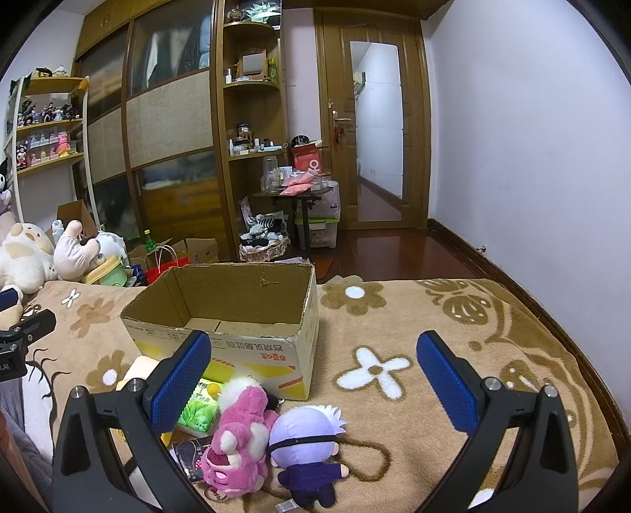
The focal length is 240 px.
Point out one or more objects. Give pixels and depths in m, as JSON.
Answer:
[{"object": "door", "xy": [374, 130], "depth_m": 1.712}, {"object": "purple-haired doll", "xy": [307, 446], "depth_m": 0.165}, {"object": "pink plush bear", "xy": [236, 442], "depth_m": 0.149}, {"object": "green tissue pack", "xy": [199, 407], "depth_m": 0.214}]

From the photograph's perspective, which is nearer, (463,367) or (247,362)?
(463,367)

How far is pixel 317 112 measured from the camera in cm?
160.3

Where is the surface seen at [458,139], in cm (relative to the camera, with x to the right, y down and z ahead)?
(104.8, -89.6, 138.8)

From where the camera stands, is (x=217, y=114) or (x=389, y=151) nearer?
(x=217, y=114)

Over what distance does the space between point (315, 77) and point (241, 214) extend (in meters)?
1.215

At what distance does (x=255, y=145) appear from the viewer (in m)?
1.372

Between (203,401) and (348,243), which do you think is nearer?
(203,401)

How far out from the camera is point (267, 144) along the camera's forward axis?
4.559 ft

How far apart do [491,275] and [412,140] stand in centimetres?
122.0

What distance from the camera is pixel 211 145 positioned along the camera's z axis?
115.8 centimetres

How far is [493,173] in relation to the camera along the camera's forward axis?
3.579 feet

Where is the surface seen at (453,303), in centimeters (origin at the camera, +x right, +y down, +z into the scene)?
(25.1, 7.5, 38.5)

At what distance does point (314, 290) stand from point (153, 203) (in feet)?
5.172

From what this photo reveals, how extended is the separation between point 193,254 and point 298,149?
1.008 metres

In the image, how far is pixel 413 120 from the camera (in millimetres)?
1626

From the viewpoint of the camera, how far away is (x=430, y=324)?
344 mm

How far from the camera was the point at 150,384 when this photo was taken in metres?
0.061
